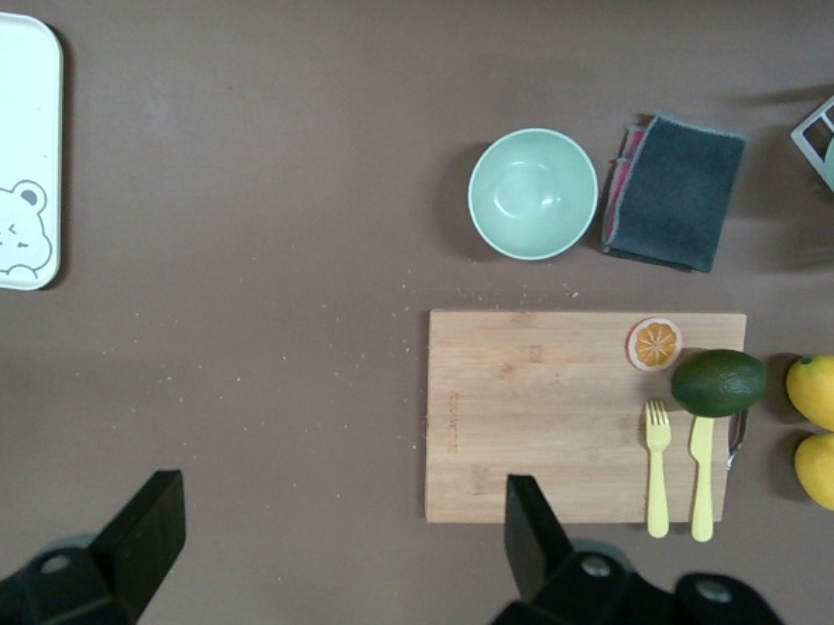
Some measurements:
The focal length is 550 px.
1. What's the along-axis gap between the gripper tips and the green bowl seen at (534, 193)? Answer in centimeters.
38.6 centimetres
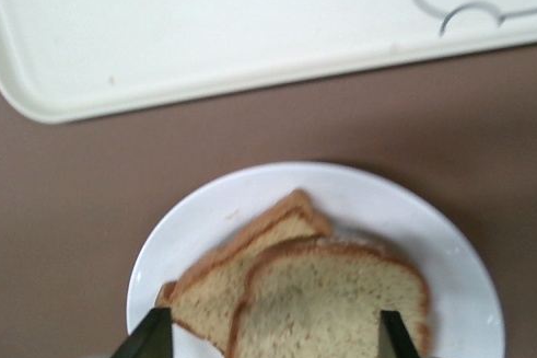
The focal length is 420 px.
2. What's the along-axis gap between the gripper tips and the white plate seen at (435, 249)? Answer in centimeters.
6.6 centimetres
